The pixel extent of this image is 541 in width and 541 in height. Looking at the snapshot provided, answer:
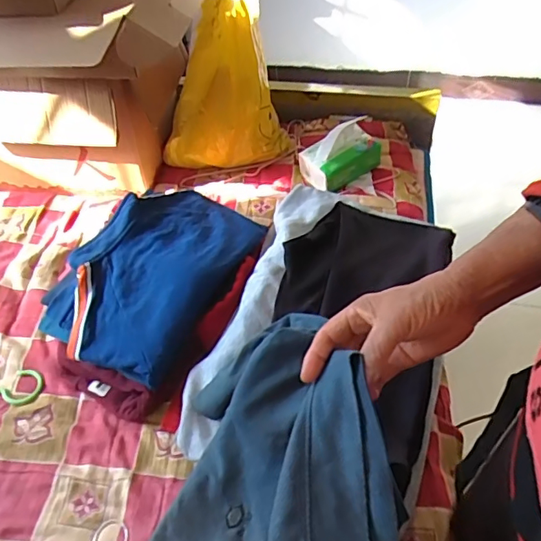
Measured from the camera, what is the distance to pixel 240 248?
2.737 feet

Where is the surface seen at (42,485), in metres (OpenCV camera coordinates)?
(-0.302, 0.285, 0.675)

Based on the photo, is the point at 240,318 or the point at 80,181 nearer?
the point at 240,318

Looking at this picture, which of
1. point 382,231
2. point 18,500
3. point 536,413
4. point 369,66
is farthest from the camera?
point 369,66

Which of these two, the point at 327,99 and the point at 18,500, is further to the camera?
the point at 327,99

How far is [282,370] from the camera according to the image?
0.618 meters

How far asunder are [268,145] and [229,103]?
12.8 centimetres

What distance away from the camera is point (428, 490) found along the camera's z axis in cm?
65.1

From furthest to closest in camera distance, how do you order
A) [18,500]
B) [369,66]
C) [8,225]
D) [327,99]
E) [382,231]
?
[369,66] → [327,99] → [8,225] → [382,231] → [18,500]

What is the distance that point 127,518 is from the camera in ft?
2.117

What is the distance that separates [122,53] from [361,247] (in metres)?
0.450

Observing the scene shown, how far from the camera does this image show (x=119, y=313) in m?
0.728

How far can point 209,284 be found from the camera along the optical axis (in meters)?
0.770

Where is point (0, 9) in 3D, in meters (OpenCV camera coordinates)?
(-0.354, -0.343, 0.656)

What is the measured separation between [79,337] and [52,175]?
462mm

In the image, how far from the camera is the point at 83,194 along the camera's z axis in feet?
3.503

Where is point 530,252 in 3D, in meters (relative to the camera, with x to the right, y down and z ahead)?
(0.204, -0.014, 0.411)

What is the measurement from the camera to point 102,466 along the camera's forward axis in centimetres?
68.8

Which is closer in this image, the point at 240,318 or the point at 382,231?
the point at 240,318

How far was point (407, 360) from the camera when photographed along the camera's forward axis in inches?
17.95

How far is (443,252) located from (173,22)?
0.558 metres

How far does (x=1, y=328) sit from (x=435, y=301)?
71.6 cm

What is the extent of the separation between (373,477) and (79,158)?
802mm
